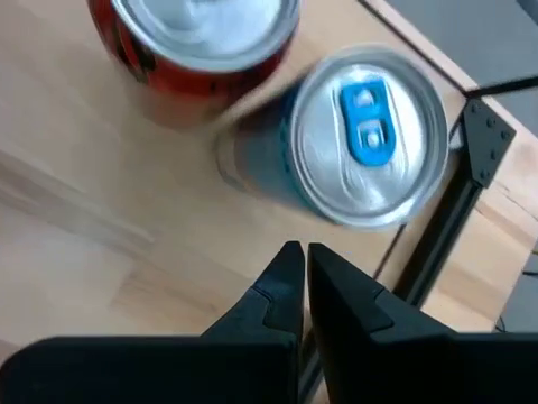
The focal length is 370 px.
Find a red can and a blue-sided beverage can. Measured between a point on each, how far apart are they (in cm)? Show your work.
Red can: at (198, 48), depth: about 9.9 cm
Blue-sided beverage can: at (336, 152), depth: about 10.4 cm
Difference in the image plane: about 4.7 cm
Depth difference = 10.4 - 9.9 = 0.5 cm
Total distance = sqrt(difference in the image plane^2 + depth difference^2) = sqrt(4.7^2 + 0.5^2) = 4.7 cm
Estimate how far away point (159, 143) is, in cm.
21.4
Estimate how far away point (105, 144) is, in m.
0.205
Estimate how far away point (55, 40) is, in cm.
19.3
